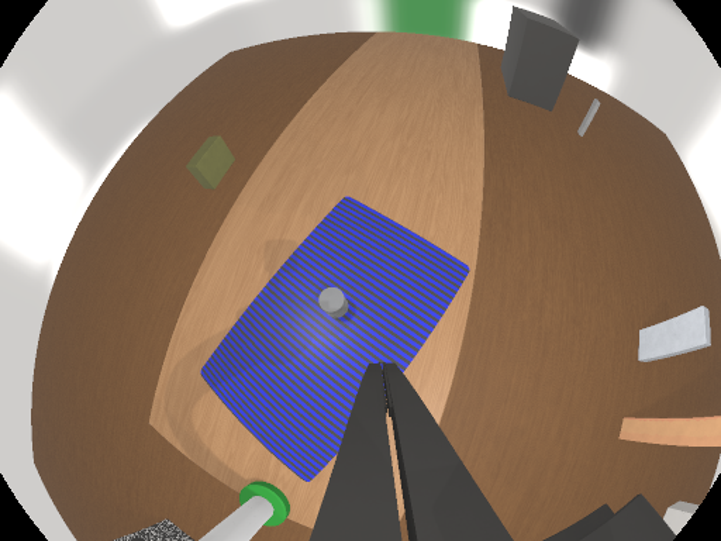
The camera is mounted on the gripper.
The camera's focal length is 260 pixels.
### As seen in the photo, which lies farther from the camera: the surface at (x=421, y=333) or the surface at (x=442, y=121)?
surface at (x=442, y=121)

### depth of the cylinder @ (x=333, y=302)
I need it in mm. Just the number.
381

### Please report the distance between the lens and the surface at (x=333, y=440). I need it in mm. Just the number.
338

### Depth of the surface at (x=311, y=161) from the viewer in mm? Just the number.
564

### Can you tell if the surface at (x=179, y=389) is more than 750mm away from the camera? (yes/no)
no

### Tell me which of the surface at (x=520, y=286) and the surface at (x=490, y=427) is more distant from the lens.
surface at (x=520, y=286)

